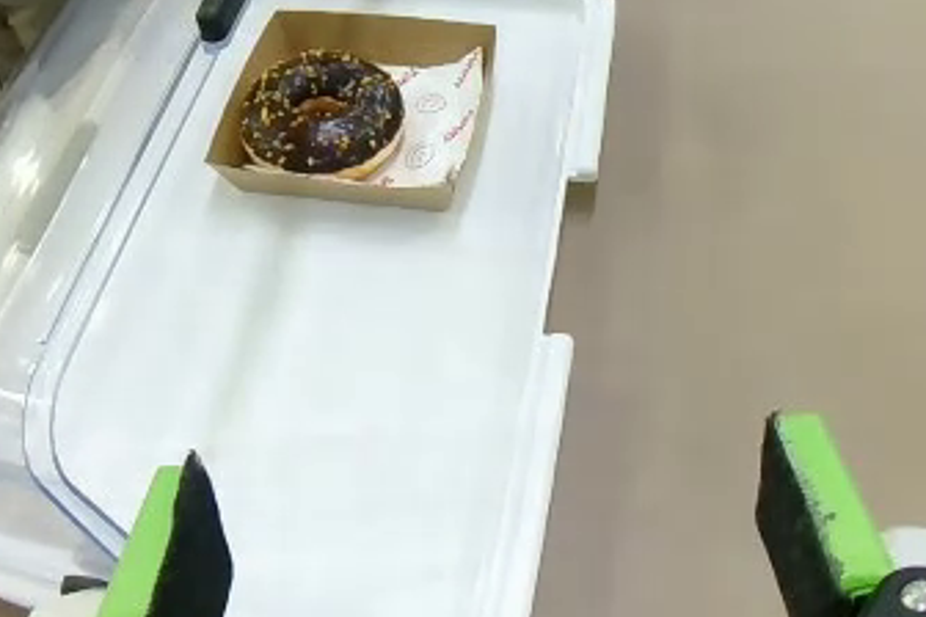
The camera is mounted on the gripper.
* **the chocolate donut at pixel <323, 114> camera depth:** 56.1 cm.
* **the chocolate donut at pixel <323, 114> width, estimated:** 9.2 cm.
